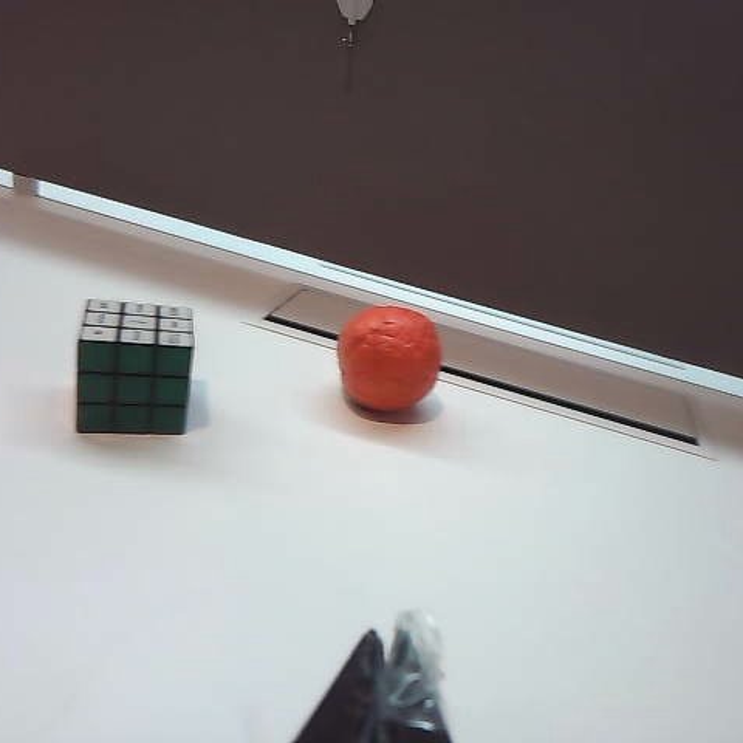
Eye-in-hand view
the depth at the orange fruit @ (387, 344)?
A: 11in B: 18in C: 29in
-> B: 18in
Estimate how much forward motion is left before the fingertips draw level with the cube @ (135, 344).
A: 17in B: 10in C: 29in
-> B: 10in
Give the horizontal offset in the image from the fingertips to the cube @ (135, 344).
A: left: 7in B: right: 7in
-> A: left: 7in
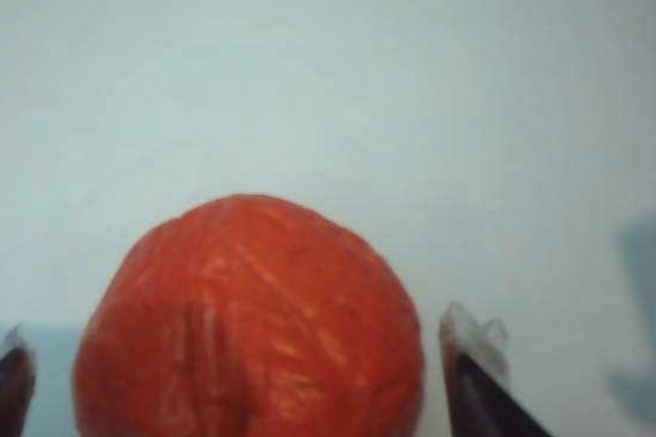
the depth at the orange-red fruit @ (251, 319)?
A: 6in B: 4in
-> B: 4in
